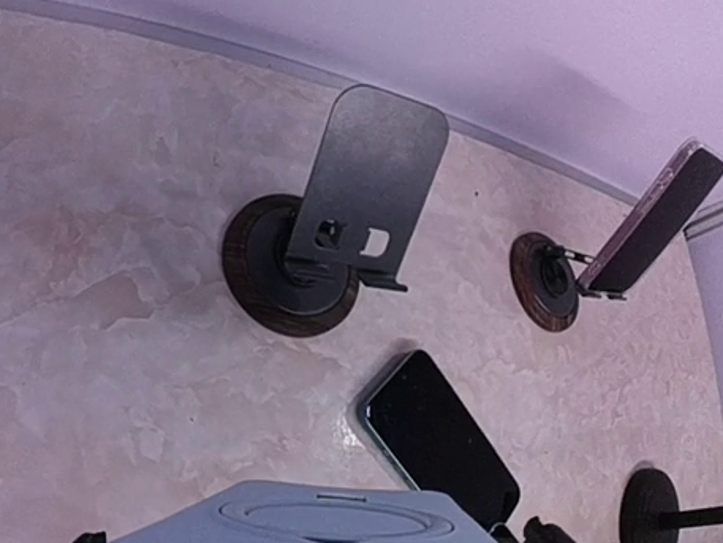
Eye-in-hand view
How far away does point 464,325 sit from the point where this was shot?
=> 0.419 m.
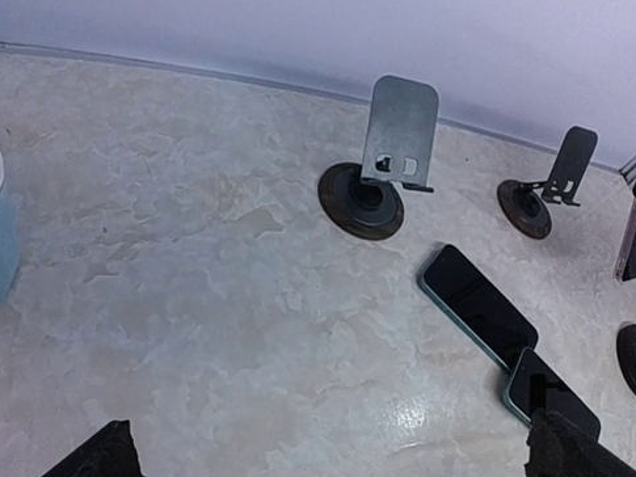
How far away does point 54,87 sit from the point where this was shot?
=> 0.398 m.
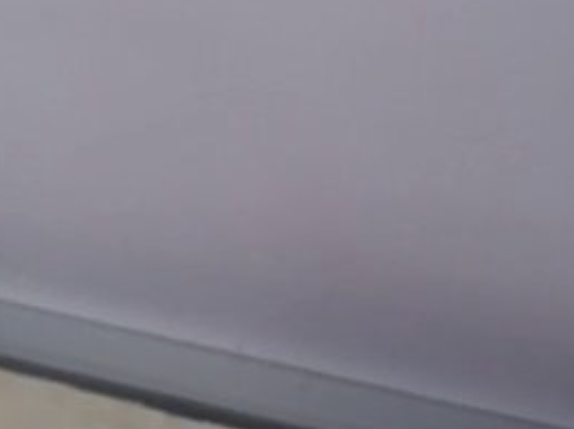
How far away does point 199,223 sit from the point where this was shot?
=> 0.286 m.
